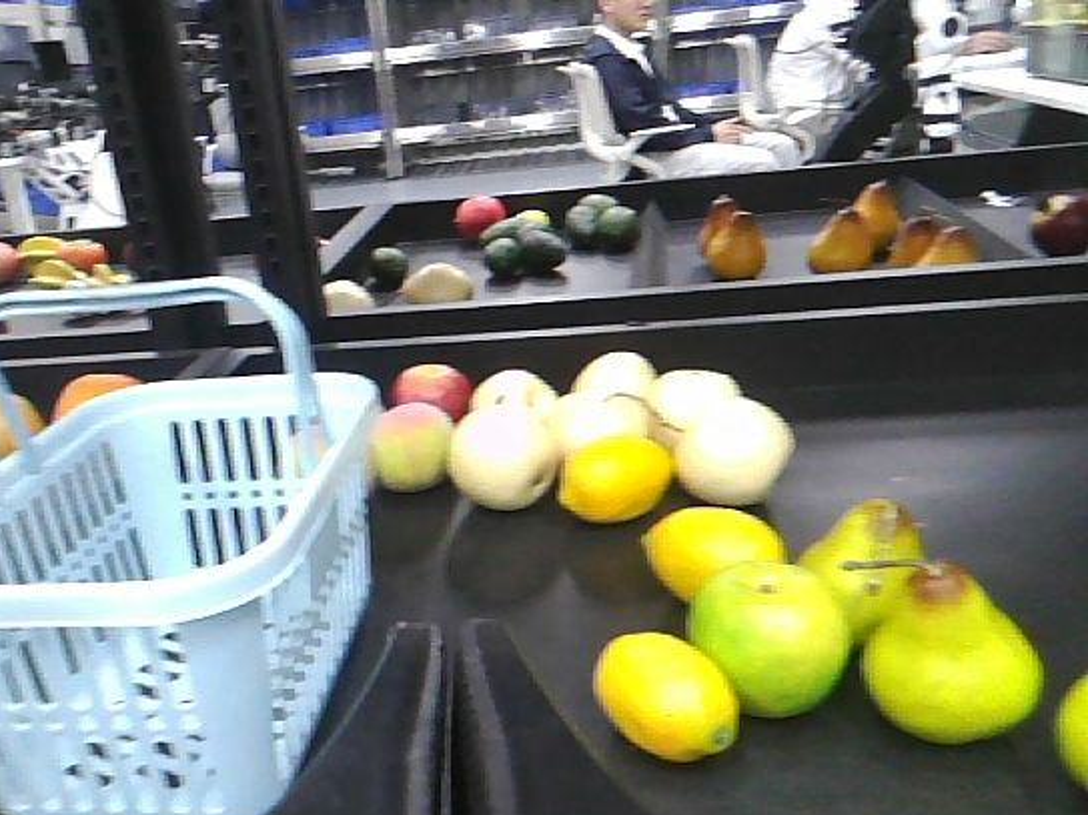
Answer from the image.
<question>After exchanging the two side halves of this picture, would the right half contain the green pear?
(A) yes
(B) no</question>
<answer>B</answer>
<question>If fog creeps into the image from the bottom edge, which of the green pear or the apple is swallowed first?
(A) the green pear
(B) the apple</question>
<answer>A</answer>
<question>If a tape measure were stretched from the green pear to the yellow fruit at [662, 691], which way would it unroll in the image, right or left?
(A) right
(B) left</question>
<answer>B</answer>
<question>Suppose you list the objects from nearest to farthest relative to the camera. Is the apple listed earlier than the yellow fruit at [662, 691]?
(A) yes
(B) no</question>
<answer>B</answer>
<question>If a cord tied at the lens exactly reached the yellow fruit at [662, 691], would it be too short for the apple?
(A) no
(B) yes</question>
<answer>B</answer>
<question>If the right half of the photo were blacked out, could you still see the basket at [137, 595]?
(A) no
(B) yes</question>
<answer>B</answer>
